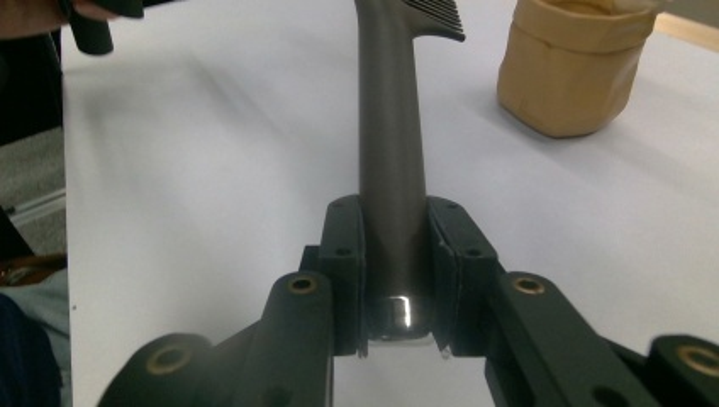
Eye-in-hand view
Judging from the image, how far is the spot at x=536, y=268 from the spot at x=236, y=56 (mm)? Around 323 millimetres, point to point.
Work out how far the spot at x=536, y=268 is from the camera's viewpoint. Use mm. 185 millimetres from the camera.
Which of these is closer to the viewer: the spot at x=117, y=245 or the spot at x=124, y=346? The spot at x=124, y=346 is in front.
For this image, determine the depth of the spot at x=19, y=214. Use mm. The spot at x=19, y=214 sits about 1115 millimetres away.
